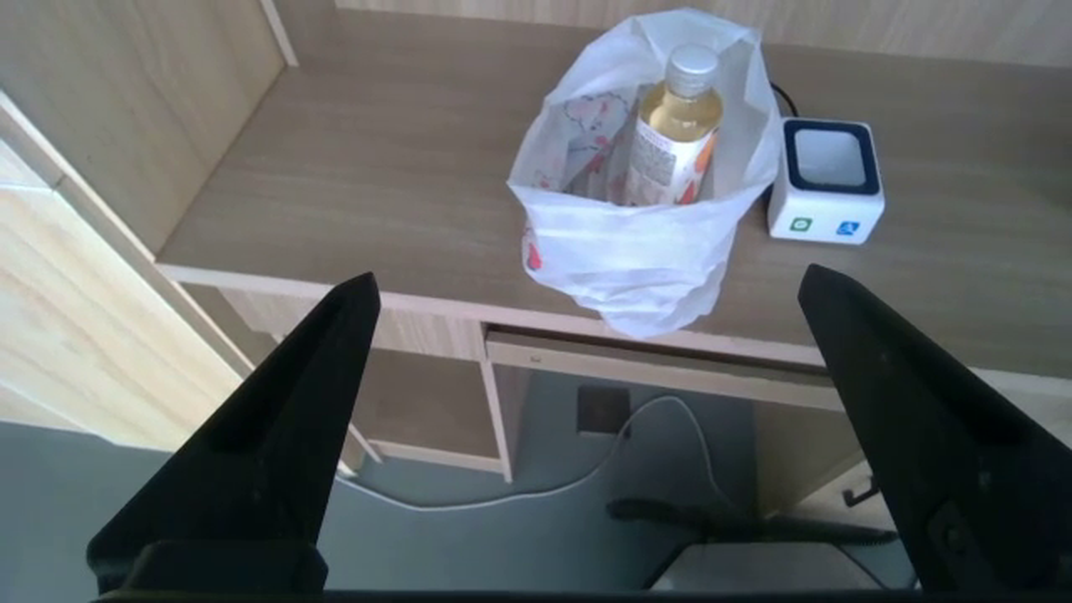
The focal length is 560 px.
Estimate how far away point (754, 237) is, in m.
0.564
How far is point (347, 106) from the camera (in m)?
0.674
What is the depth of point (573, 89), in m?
0.609
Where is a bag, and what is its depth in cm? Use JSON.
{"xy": [633, 260], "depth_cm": 43.9}
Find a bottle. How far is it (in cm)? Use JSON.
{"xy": [679, 116], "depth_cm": 45.2}
